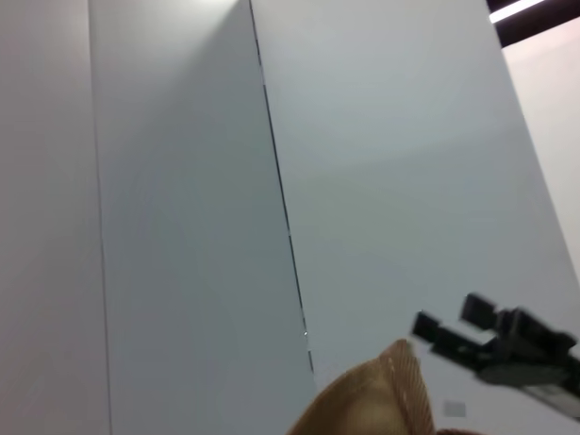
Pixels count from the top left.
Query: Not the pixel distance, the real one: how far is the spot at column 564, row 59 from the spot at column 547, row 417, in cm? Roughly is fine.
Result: 255cm
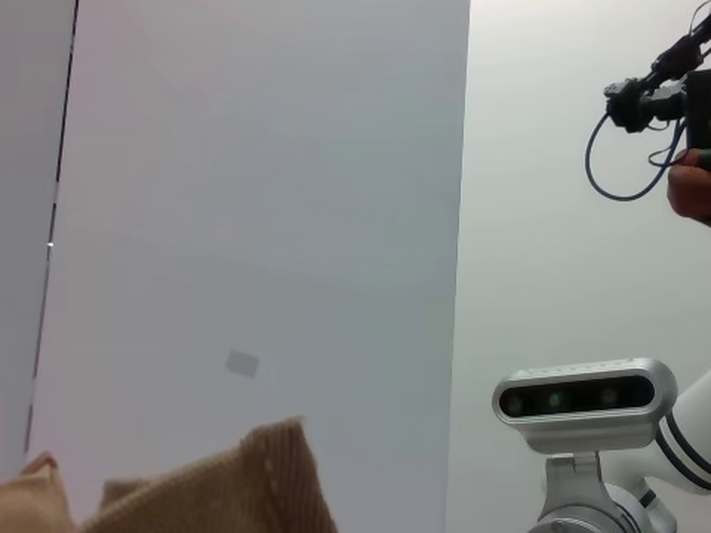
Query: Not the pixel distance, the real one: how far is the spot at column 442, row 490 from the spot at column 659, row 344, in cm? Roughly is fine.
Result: 193cm
